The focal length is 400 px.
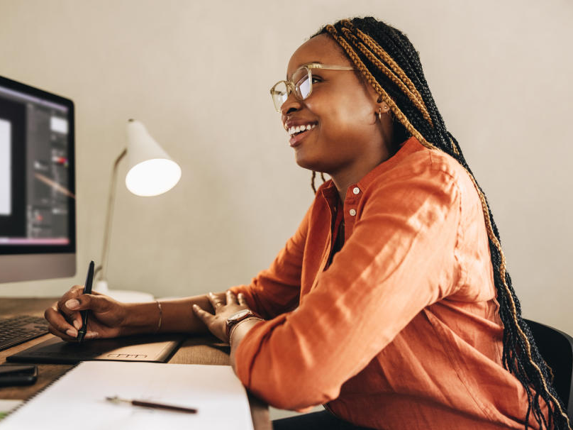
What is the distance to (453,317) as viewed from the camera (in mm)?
738

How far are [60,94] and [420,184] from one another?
1.51 m

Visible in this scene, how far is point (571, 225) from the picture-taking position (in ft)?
4.61

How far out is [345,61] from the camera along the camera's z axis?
2.94ft

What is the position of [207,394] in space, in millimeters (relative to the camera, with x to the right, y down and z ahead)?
(-108, 246, 543)

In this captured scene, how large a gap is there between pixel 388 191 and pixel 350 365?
0.29 meters

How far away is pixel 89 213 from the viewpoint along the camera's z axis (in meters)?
1.59

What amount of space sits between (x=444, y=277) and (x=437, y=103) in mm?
1024

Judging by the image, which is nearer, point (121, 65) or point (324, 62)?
point (324, 62)

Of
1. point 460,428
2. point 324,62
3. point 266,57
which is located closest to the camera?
point 460,428

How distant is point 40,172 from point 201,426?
3.10 feet

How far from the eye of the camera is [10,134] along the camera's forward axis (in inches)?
40.4

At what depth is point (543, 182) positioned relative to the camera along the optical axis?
1422mm

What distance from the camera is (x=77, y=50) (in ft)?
5.15

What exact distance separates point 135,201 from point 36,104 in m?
0.55

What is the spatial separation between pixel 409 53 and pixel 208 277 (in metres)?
1.07

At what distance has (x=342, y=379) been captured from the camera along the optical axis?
56 cm

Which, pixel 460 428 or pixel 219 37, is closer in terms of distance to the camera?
pixel 460 428

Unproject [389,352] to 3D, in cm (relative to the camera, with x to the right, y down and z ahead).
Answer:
(19, 25, 72)

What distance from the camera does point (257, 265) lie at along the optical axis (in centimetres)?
154

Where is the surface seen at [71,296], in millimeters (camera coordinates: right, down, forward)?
(-459, 175, 849)

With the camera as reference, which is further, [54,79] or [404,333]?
[54,79]

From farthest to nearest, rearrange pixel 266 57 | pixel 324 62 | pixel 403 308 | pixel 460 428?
pixel 266 57 → pixel 324 62 → pixel 460 428 → pixel 403 308
